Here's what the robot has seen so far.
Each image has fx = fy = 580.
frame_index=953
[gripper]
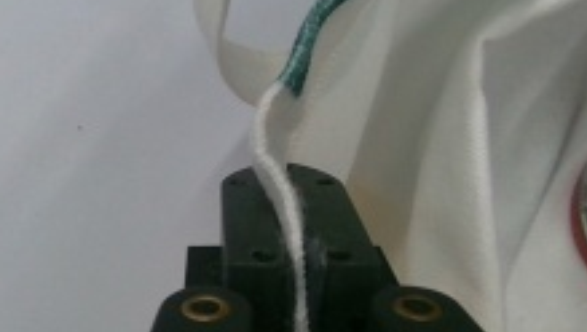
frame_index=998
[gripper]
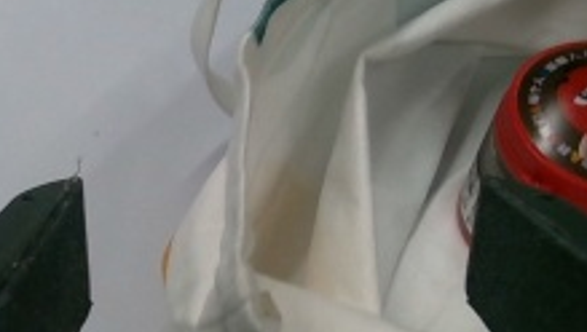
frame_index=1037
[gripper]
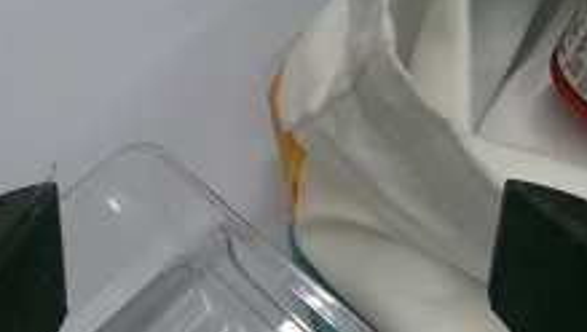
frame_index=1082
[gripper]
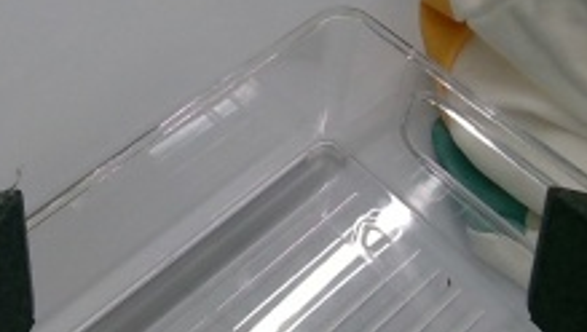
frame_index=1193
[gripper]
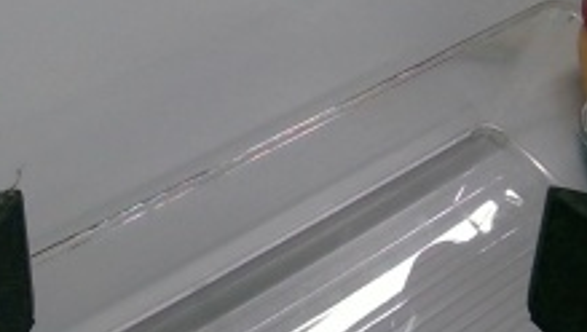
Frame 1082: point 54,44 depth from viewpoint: 278 mm.
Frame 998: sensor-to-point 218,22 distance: 327 mm.
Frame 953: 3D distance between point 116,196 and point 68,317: 45 mm.
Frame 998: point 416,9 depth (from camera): 230 mm.
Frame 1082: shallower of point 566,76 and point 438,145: Point 566,76.
